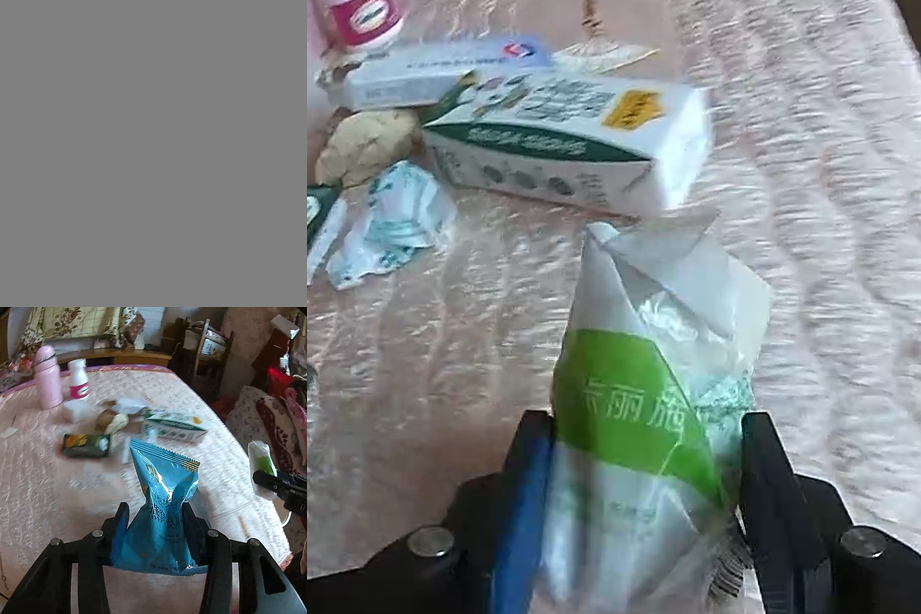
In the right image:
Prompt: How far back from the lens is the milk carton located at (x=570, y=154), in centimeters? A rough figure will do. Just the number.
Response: 23

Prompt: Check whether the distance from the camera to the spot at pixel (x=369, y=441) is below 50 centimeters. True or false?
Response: true

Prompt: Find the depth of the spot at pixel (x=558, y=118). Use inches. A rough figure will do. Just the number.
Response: 9

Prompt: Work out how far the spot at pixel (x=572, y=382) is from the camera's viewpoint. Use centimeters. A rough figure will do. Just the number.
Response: 11

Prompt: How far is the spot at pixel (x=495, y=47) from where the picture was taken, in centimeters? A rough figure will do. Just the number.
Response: 30

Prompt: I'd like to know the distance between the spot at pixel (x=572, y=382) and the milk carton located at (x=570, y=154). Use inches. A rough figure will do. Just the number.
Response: 5

